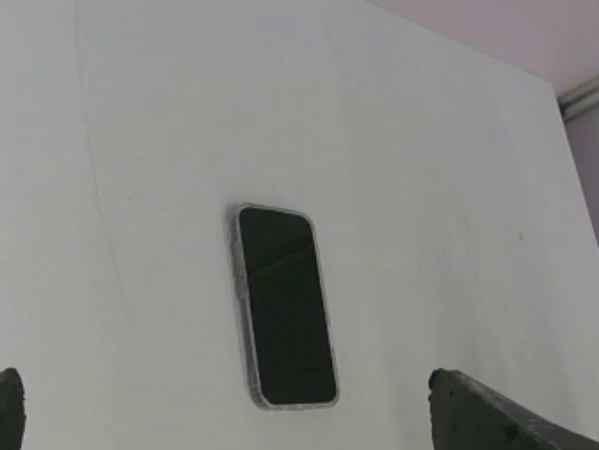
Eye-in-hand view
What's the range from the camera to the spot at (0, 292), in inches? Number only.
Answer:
14.7
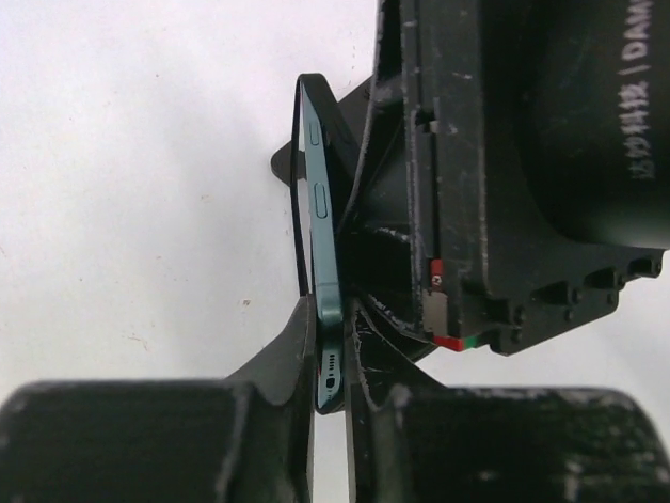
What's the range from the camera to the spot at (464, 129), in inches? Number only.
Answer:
3.0
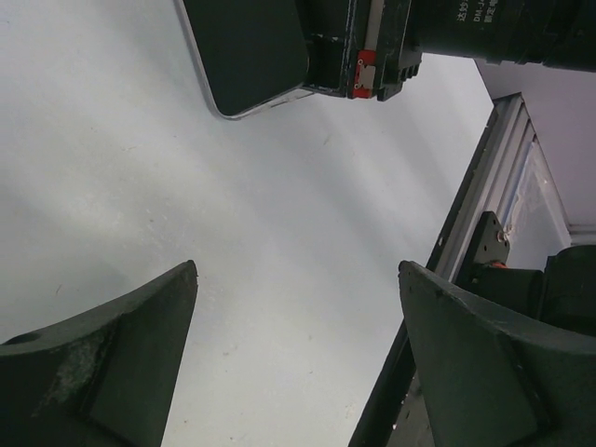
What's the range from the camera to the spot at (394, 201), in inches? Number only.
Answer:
12.7
